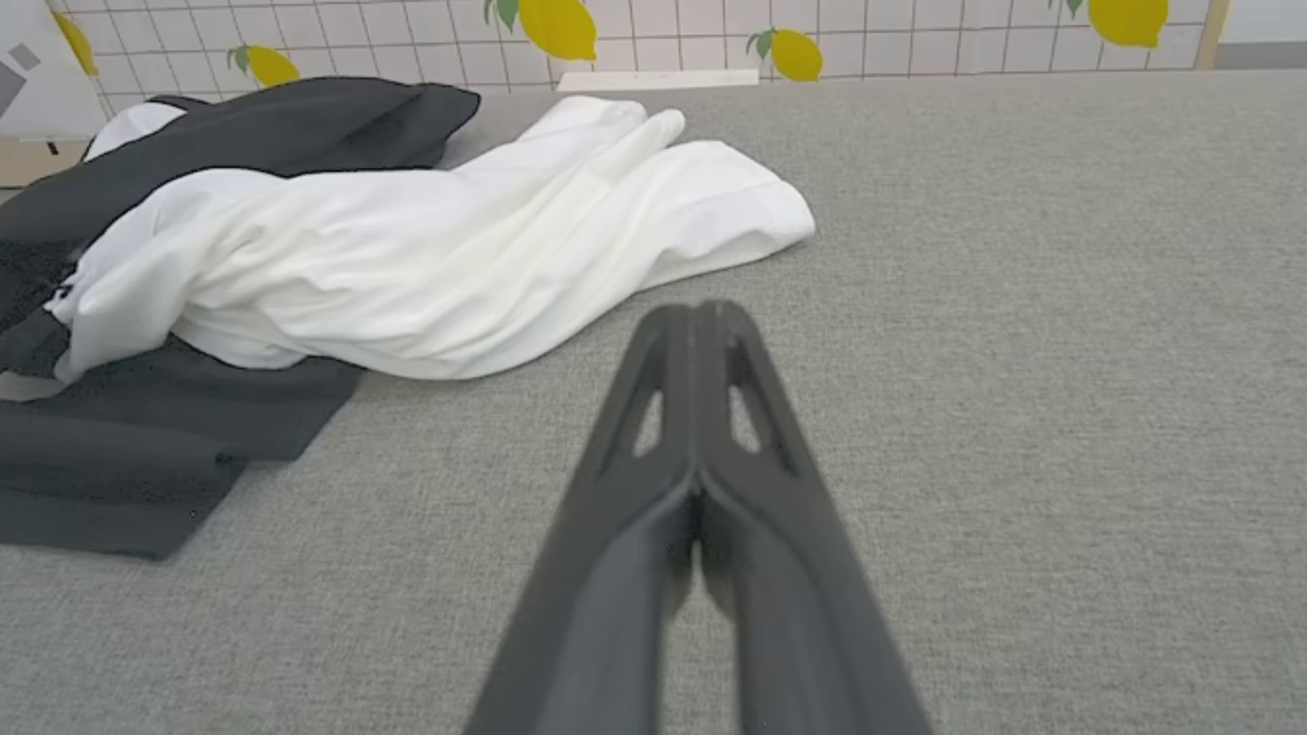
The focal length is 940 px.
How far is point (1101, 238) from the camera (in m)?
0.351
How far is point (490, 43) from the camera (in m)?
1.018
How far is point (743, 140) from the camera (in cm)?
44.0
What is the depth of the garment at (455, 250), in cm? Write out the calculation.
Physical span ≈ 25.3 cm
Edge pixels: (66, 329), (786, 183)
Span in pixels = √((786 − 66)² + (329 − 183)²) = 735 px
Depth = focal length × physical span / span in pixels = 940 × 25.3 / 735 = 32.4 cm
